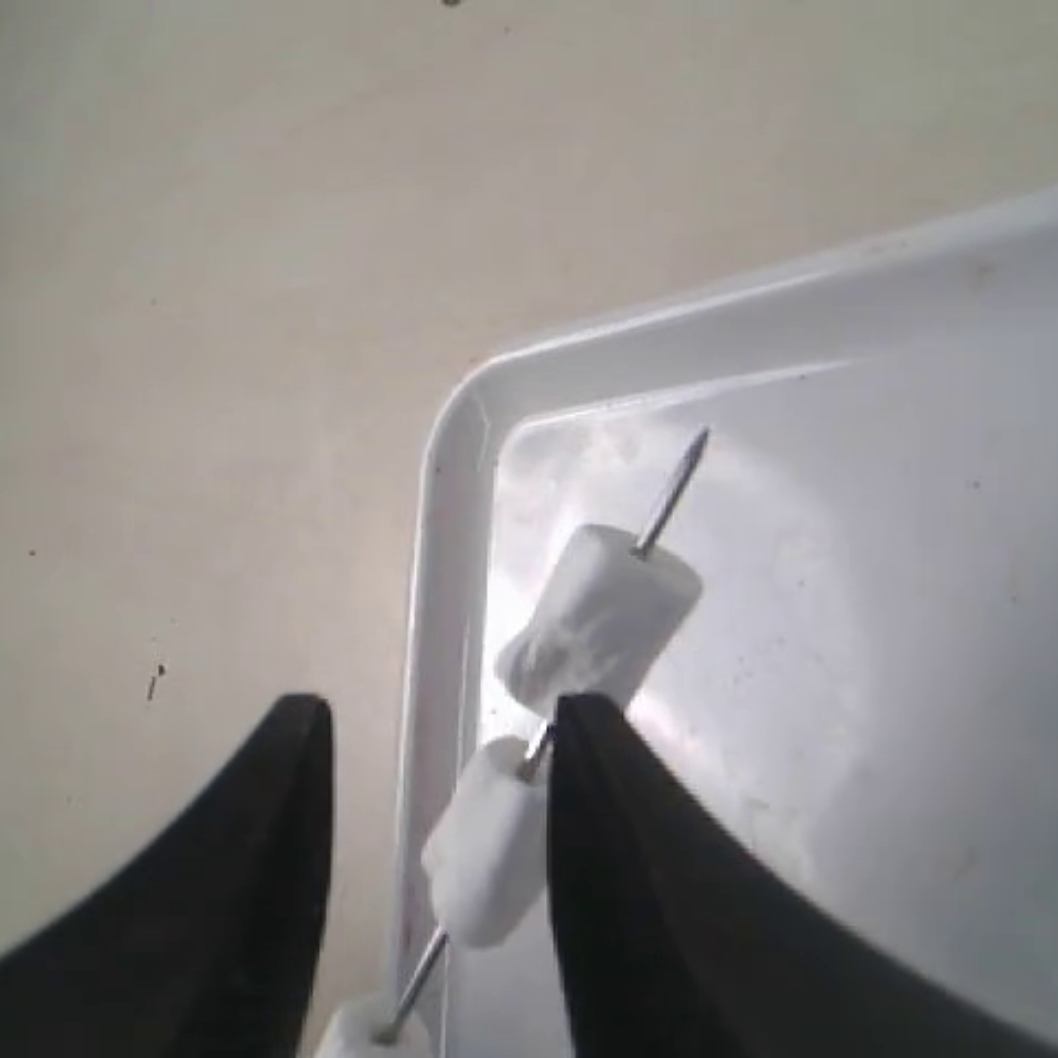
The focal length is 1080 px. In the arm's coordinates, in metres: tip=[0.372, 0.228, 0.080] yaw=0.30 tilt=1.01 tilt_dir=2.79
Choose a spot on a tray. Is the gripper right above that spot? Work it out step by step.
Tray: pixel (904, 684)
Where the gripper would land: (885, 750)
Gap right in the image ≈ 0.003 m
Gap up in the image ≈ 0.011 m
Image right, in the arm's axes = (cos(yaw), sin(yaw)) = (cos(0.30), sin(0.30)) = (0.955, 0.296)
Image up, in the arm's axes = (-sin(yaw), cos(yaw)) = (-0.296, 0.955)
Move = gap right × image right + gap up × image up = 0.003 × (0.955, 0.296) + 0.011 × (-0.296, 0.955) = (0.000, 0.011) m
Target = tip + move = (0.372, 0.228) + (0.000, 0.011) = (0.372, 0.239) m
Length of the move = √(0.000² + 0.011²) = 0.011 m
Lined up (within 0.02 m)? 0.011 < 0.02, so yes
